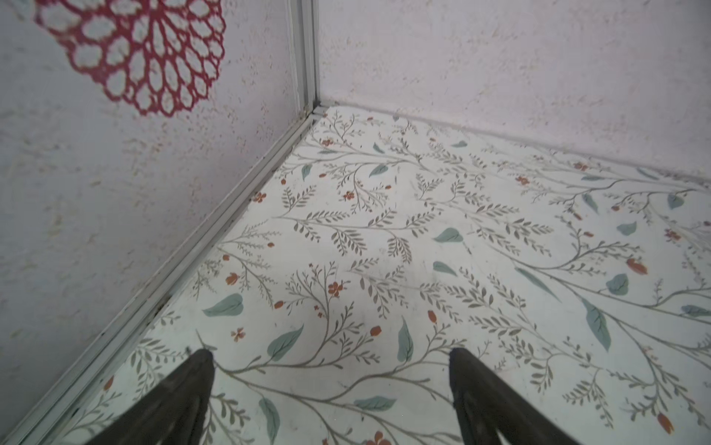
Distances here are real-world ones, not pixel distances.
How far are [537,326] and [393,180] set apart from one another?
0.644 ft

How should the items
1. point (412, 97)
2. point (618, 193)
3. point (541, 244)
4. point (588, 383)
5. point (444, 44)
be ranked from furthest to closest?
point (412, 97), point (444, 44), point (618, 193), point (541, 244), point (588, 383)

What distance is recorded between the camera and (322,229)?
0.269 metres

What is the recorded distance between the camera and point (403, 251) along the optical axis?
9.92 inches

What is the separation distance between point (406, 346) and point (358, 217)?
5.16 inches

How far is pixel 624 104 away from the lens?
0.332 meters

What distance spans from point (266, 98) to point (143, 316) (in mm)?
323

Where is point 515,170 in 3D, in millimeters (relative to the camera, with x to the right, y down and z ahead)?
(239, -61, 326)

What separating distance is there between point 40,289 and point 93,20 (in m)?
0.201

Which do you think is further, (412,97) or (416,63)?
(412,97)

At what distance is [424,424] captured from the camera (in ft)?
0.548

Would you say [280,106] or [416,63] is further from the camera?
[280,106]

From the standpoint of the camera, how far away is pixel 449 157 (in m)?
0.347

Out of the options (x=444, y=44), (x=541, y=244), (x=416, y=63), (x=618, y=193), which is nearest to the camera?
(x=541, y=244)

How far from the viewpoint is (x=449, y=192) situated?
0.994ft

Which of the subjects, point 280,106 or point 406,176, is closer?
point 406,176

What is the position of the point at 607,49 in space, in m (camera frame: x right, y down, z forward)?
(0.337, -0.196, 0.306)

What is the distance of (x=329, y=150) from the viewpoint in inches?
14.14

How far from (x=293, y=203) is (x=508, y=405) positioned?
10.11 inches

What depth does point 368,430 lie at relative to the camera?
16.6cm

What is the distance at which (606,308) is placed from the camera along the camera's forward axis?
21.4cm

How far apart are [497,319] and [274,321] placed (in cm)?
18.8

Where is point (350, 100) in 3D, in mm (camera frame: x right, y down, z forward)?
(29, -212, 471)
